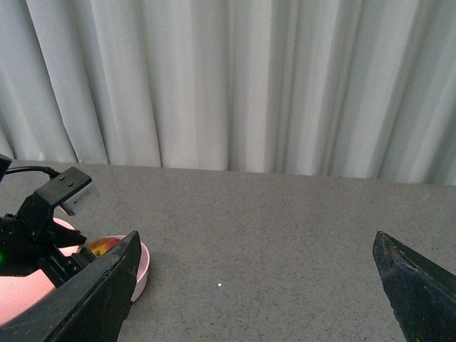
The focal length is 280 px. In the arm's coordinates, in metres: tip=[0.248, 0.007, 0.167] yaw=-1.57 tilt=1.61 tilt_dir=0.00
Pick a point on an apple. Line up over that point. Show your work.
Apple: pixel (98, 247)
Spot straight below the gripper: below the picture
Offset right in the picture ≈ -0.214 m
Offset up in the picture ≈ 0.254 m
Picture right, in the arm's axes = (cos(yaw), sin(yaw)) = (cos(-1.57), sin(-1.57)) = (0.001, -1.000)
Picture up, in the arm's axes = (-sin(yaw), cos(yaw)) = (1.000, 0.001)
Move = offset right × picture right + offset up × picture up = -0.214 × (0.001, -1.000) + 0.254 × (1.000, 0.001) = (0.254, 0.214) m
Target = tip + move = (0.248, 0.007) + (0.254, 0.214) = (0.502, 0.221) m
Distance to move = √(0.254² + 0.214²) = 0.332 m
Lined up before moving (within 0.02 m)? 0.332 ≥ 0.02, so no
